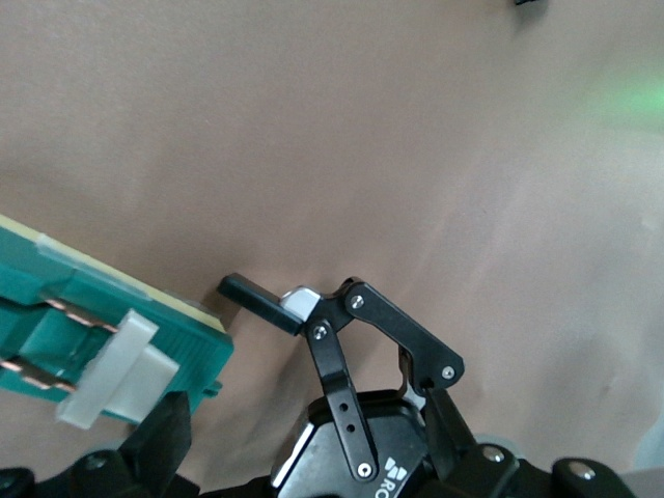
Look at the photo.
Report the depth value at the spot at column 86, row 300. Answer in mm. 134 mm
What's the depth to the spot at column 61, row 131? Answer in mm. 146 mm
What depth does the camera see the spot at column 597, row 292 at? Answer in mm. 356 mm
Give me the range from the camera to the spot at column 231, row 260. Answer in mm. 188 mm
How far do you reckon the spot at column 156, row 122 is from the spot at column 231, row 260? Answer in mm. 67 mm
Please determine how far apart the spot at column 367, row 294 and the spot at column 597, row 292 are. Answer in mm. 296 mm
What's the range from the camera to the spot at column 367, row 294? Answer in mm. 161 mm
